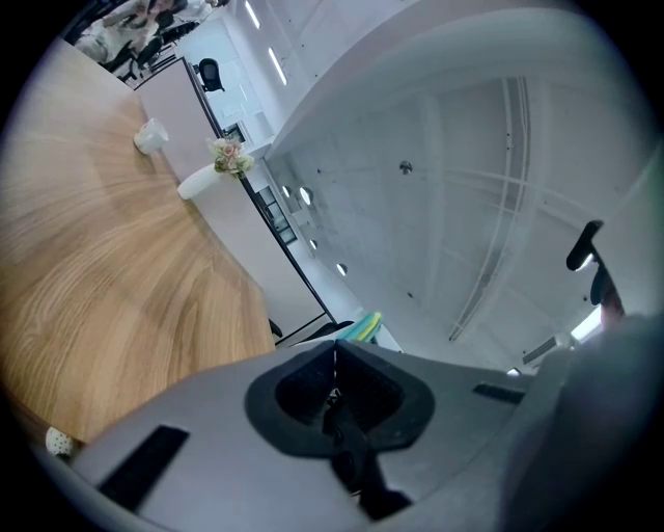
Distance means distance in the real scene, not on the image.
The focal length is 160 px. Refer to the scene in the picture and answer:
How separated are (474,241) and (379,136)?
8.446 feet

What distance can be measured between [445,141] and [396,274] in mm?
3539

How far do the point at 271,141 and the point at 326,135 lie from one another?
164.0 cm

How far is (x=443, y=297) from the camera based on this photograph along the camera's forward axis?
131.52 inches

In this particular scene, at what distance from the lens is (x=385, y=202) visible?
3336 millimetres

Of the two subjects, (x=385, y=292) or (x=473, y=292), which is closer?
(x=473, y=292)

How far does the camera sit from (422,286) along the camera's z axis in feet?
12.41

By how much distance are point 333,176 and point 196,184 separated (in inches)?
177.01

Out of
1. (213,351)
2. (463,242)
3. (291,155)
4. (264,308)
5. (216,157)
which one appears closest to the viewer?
(213,351)

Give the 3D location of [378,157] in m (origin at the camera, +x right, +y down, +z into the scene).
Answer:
(0.909, -2.180, 2.778)

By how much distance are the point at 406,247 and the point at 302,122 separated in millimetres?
3365

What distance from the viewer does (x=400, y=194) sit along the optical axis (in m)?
2.89

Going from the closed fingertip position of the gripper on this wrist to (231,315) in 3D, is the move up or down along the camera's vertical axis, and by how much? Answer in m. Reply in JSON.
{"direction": "down", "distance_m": 0.108}

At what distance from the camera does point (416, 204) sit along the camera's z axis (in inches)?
107.22

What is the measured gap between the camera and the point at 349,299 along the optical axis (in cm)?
588.3

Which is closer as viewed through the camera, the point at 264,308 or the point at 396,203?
the point at 264,308

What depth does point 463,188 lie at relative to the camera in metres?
1.82

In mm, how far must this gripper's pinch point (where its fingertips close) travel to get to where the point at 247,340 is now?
454

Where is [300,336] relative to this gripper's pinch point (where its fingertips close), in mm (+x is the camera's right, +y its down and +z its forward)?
(-287, 552, 1110)

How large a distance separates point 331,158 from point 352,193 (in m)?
1.17

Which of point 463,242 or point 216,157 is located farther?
point 463,242

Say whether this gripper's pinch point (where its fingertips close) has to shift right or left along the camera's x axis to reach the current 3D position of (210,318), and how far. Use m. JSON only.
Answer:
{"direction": "left", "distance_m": 0.316}

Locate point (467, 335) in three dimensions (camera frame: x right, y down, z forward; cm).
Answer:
(342.2, 183.2, 306.9)

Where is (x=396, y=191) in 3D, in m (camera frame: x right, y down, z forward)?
(1.300, -1.486, 2.927)

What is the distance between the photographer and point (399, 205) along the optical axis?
3072mm

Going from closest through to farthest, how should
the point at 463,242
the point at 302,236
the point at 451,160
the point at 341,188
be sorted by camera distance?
1. the point at 451,160
2. the point at 463,242
3. the point at 341,188
4. the point at 302,236

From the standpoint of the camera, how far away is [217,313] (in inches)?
14.17
